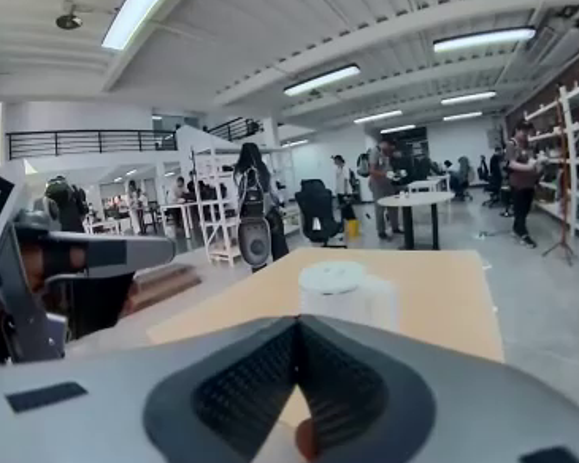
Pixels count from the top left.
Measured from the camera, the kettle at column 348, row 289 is 0.40 meters away.
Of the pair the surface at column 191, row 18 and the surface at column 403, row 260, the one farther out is the surface at column 191, row 18.
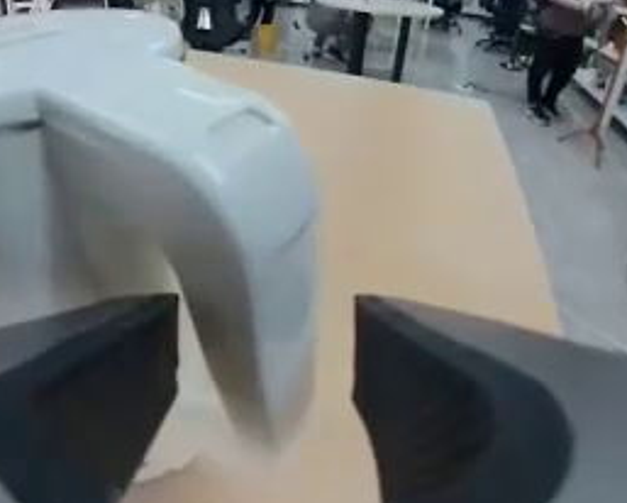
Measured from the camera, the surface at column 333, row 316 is 0.37 meters away.
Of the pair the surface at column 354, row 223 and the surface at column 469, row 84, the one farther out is the surface at column 469, row 84.
